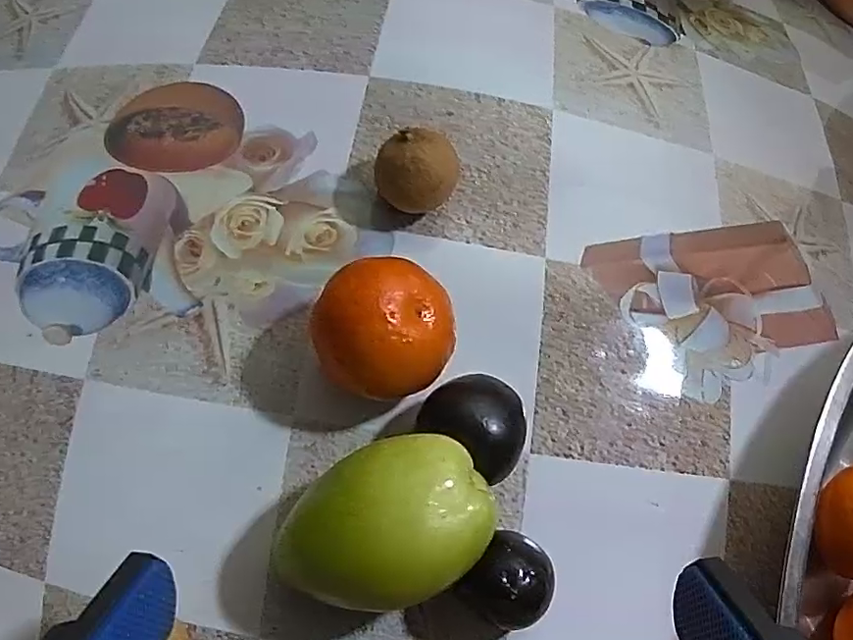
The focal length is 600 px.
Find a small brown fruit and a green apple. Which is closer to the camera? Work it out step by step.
Small brown fruit: at (417, 166), depth ~ 16.2 cm
Green apple: at (400, 515), depth ~ 12.3 cm
Depths: 12.3 < 16.2
Closer to the camera: green apple
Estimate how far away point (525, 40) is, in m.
0.207
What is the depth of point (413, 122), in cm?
19.2
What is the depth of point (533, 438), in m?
0.168
